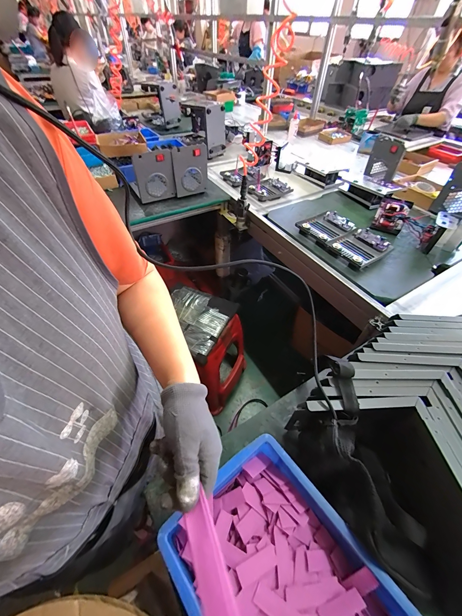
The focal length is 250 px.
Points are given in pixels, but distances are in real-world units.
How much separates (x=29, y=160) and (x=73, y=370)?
16.6 cm

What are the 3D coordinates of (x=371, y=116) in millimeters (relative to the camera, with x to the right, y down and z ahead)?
(1174, -1599, 2098)

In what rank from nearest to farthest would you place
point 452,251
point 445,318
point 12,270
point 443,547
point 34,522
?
point 12,270 < point 34,522 < point 443,547 < point 445,318 < point 452,251

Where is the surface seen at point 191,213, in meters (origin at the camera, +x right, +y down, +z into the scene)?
(-0.172, -0.410, 1.083)

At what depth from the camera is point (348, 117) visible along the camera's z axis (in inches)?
66.36

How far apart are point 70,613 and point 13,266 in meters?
0.403

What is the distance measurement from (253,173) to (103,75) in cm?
181.4

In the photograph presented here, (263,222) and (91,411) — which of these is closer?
(91,411)

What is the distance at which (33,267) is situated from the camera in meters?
0.186

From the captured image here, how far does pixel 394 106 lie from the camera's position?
1940mm

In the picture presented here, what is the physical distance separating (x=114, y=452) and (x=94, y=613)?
0.175 metres

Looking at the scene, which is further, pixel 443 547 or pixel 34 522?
pixel 443 547

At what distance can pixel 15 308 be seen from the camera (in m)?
0.179

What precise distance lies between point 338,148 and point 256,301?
1.123m

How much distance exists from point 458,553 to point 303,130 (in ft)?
6.738

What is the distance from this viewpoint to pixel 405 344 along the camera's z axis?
446mm

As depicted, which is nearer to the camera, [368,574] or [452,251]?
[368,574]

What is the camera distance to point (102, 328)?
24.7 cm

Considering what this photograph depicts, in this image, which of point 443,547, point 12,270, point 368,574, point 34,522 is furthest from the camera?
point 443,547

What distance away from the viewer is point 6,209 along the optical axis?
0.566 ft

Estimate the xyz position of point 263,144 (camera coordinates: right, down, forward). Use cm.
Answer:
(16.6, -83.9, 128.7)

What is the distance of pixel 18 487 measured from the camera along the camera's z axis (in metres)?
0.207

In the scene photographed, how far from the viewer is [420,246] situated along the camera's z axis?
88.8 cm
